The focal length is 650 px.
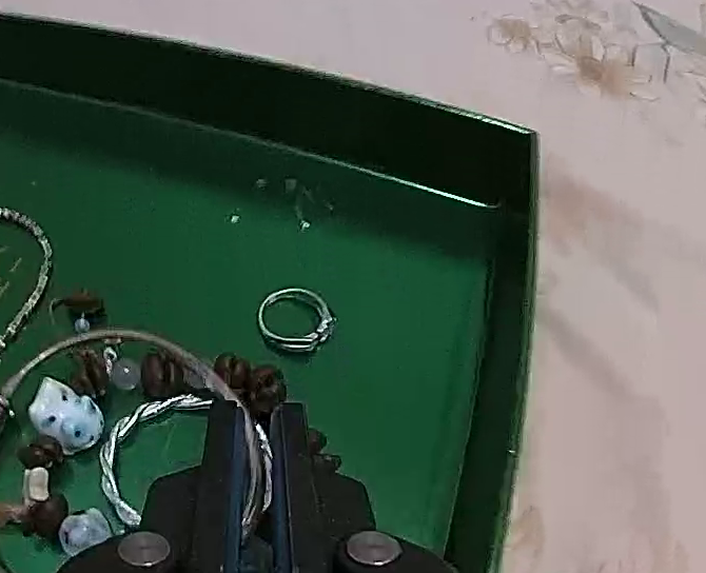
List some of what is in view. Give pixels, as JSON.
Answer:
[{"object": "twisted silver bangle", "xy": [137, 439]}, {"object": "small ring", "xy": [297, 320]}]

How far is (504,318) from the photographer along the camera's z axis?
165mm

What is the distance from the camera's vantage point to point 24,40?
0.675 ft

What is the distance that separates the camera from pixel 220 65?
200 mm

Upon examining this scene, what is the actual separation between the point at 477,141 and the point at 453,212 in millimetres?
25

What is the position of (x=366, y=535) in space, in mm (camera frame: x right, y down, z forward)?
(2, 33, 83)

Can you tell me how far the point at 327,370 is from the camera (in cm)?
16.7

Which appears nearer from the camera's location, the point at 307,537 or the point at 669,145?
the point at 307,537

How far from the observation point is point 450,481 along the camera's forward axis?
0.151 metres

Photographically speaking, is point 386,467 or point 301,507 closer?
point 301,507

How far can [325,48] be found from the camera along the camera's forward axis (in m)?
0.257

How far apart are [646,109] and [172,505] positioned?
0.853 ft

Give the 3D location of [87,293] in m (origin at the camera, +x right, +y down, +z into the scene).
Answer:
(-0.071, 0.002, 0.165)

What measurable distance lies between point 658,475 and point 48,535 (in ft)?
0.490

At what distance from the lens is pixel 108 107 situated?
0.218 metres

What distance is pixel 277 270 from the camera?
0.185 metres

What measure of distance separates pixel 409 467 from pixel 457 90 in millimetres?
158

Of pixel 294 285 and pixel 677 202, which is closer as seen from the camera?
pixel 294 285
